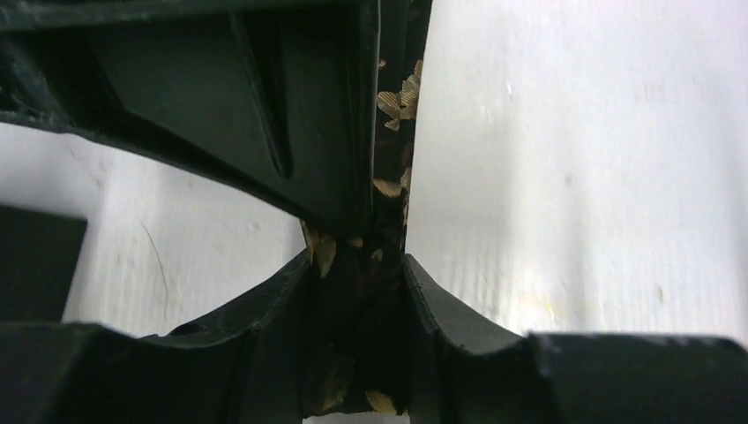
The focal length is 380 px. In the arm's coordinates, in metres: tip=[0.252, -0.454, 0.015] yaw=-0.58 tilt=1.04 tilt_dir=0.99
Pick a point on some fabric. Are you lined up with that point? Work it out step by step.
Fabric: pixel (354, 344)
Where the gripper would land, going straight down: (358, 260)
Error right in the image ≈ 0.001 m
Error up in the image ≈ -0.028 m
Image right, in the arm's axes = (cos(yaw), sin(yaw)) = (cos(-0.58), sin(-0.58)) = (0.836, -0.548)
Image up, in the arm's axes = (-sin(yaw), cos(yaw)) = (0.548, 0.836)
Move = error right * image right + error up * image up = 0.001 * (0.836, -0.548) + (-0.028) * (0.548, 0.836) = (-0.015, -0.024) m
Target = tip + move = (0.252, -0.454) + (-0.015, -0.024) = (0.237, -0.478) m
Distance to move = sqrt((-0.015)^2 + (-0.024)^2) = 0.028 m
Lined up (within 0.02 m)? 0.028 >= 0.02, so no
